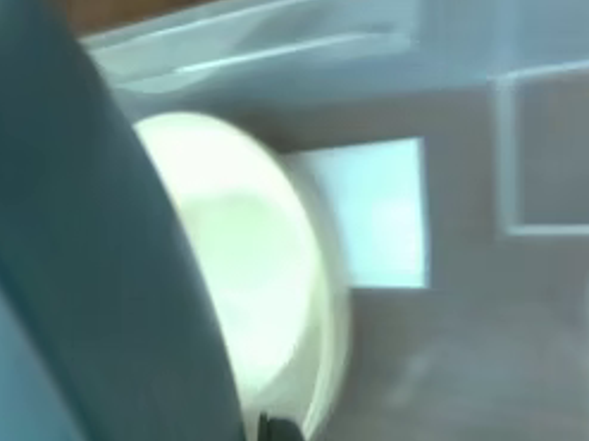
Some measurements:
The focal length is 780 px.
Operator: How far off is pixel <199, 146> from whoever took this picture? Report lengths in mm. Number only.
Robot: 410
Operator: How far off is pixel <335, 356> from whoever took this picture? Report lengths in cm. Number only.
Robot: 40.3
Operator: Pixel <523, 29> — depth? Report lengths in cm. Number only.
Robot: 34.7
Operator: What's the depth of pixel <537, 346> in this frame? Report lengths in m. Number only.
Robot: 0.348
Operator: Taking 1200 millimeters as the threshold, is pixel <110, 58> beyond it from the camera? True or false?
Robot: False
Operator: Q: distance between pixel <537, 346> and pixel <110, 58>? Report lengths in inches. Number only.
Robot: 12.8
